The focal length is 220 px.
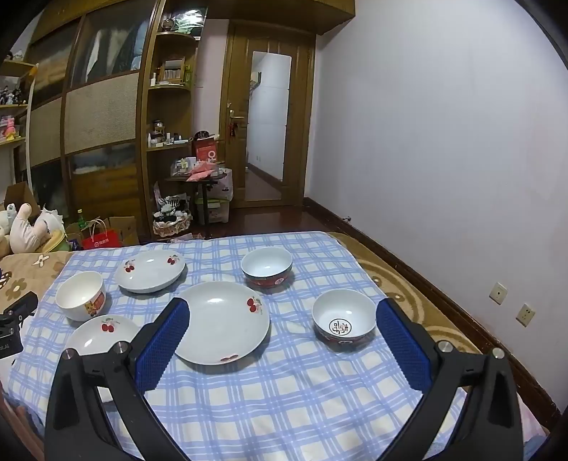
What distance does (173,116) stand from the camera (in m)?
1.370

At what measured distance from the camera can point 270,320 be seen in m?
0.341

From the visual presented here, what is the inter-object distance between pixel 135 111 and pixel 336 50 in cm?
180.7

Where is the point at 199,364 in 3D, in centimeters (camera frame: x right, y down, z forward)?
(-12.3, 19.4, 26.3)

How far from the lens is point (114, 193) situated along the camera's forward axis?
124.8 cm

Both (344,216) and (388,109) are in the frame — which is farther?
(344,216)

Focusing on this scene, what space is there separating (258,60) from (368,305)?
2.298 metres

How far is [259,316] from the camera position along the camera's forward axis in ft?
1.204

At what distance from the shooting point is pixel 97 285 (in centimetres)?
35.3

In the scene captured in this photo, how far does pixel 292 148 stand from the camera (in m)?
2.182

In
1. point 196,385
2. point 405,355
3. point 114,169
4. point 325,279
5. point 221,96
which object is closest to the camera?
point 405,355

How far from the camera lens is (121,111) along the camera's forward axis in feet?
3.320

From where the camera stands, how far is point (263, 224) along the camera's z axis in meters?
1.964

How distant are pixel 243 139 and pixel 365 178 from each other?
1.189 m

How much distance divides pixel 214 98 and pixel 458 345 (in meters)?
2.251

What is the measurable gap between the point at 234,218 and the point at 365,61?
1.807 m

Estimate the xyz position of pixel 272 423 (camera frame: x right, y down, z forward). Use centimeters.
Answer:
(-1.4, 24.5, 20.0)

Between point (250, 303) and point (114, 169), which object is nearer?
point (250, 303)

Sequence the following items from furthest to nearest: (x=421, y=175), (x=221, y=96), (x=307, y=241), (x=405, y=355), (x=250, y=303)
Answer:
1. (x=221, y=96)
2. (x=421, y=175)
3. (x=307, y=241)
4. (x=250, y=303)
5. (x=405, y=355)

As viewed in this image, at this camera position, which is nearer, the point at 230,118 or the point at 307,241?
the point at 307,241

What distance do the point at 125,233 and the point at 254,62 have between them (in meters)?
1.904

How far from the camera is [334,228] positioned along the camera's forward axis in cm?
197.4

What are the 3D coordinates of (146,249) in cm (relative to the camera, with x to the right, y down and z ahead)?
(-40.4, 5.4, 56.1)
